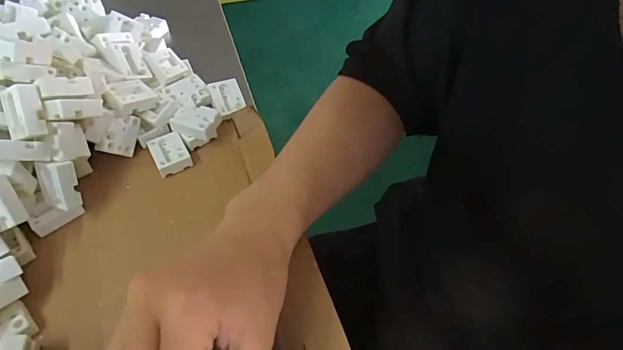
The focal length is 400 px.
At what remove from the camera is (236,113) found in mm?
382

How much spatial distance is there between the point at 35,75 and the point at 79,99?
0.124ft

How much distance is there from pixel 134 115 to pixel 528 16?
1.071 feet

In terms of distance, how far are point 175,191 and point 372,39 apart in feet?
0.717

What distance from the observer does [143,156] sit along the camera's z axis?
357mm

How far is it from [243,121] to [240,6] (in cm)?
176.7

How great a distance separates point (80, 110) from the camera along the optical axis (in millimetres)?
299

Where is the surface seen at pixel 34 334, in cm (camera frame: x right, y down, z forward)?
(-18.3, 10.5, 26.5)

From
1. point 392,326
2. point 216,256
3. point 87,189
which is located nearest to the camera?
point 216,256

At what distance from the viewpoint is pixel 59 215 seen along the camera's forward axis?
310 mm

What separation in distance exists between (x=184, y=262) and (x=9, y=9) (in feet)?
1.064

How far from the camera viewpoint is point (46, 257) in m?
0.301

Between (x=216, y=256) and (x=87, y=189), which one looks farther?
(x=87, y=189)

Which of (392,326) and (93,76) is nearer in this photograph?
(93,76)

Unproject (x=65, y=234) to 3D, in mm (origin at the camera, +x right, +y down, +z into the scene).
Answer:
(-191, 46, 313)

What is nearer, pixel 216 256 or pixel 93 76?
pixel 216 256

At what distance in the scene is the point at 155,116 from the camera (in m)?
0.353

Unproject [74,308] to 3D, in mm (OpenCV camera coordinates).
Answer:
(-164, 93, 280)

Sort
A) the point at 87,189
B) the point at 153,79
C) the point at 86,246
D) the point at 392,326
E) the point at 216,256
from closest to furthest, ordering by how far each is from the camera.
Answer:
the point at 216,256 < the point at 86,246 < the point at 87,189 < the point at 153,79 < the point at 392,326

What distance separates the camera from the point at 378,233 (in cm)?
53.4

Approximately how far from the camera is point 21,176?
289 millimetres

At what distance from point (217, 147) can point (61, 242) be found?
0.144 meters

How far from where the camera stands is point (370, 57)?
355 mm
